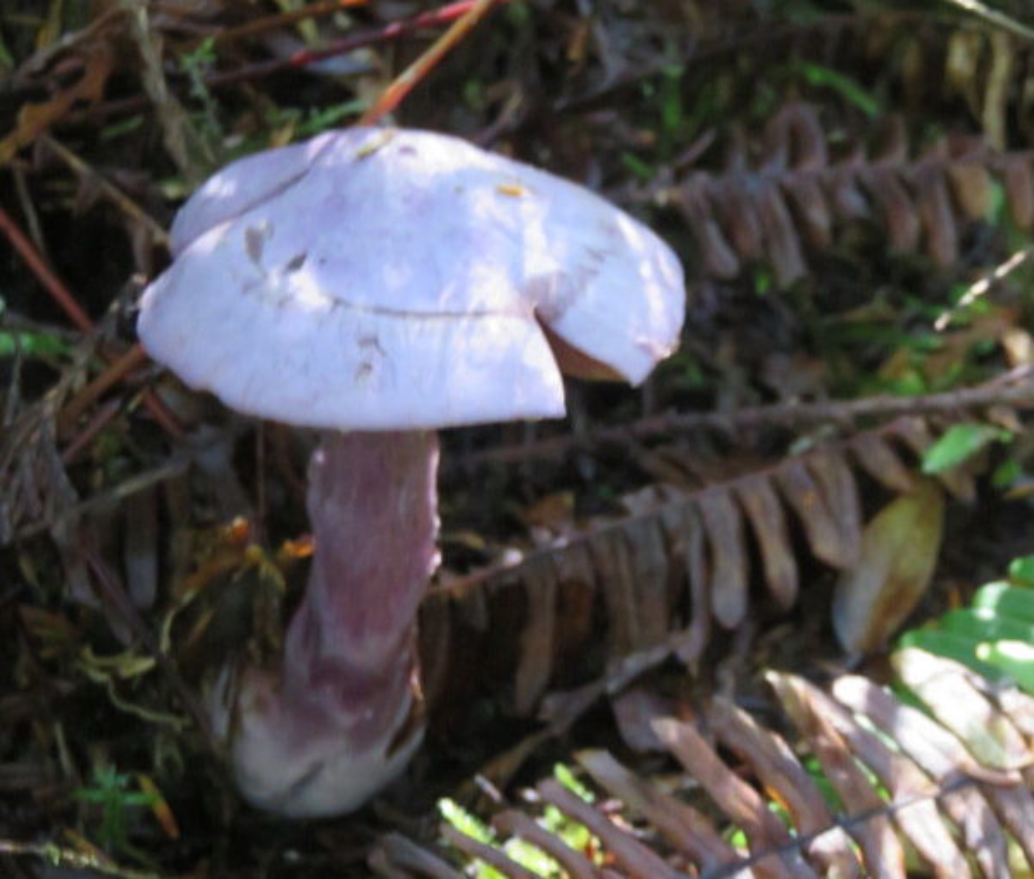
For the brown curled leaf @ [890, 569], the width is 0.013 m.
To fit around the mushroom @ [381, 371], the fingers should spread 0.095 m.
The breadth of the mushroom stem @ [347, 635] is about 0.020 m.
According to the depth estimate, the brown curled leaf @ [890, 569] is 0.301 m from the camera.
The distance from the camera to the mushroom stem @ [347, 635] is 0.263 m.
